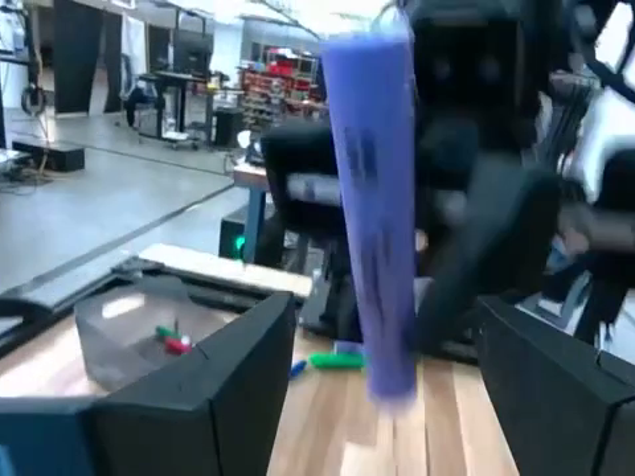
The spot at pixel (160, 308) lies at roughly 59.9 cm from the camera.
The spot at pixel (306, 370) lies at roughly 58.0 cm from the camera.
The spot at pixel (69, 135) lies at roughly 479.3 cm from the camera.
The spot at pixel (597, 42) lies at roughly 20.4 cm from the camera.
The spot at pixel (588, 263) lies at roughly 17.5 cm from the camera.
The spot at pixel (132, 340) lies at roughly 57.7 cm from the camera.
